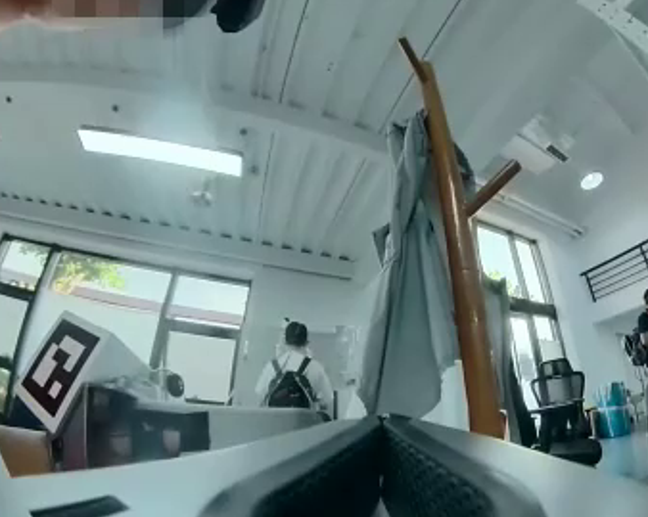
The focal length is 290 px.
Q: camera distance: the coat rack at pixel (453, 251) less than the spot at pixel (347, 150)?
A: yep
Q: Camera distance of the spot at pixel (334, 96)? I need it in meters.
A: About 1.749 m.
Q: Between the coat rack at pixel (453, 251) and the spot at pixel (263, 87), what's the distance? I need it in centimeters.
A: That's roughly 187.9 cm.
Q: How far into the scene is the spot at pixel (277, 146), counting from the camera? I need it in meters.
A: The spot at pixel (277, 146) sits about 2.150 m away.
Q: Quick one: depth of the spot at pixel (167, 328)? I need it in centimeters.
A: Roughly 303.9 cm from the viewpoint.
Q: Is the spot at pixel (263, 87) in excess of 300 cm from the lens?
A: nope
